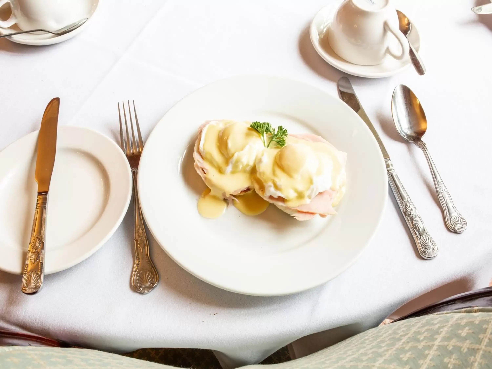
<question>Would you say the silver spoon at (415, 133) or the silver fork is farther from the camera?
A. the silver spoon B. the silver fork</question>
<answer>A.</answer>
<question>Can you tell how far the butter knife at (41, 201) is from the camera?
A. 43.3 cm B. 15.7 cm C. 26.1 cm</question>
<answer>A.</answer>
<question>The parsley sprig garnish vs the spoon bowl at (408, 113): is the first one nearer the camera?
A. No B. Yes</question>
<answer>B.</answer>
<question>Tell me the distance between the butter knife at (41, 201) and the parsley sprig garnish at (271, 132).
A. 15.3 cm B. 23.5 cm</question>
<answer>B.</answer>
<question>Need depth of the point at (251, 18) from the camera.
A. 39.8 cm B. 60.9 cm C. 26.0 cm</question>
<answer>B.</answer>
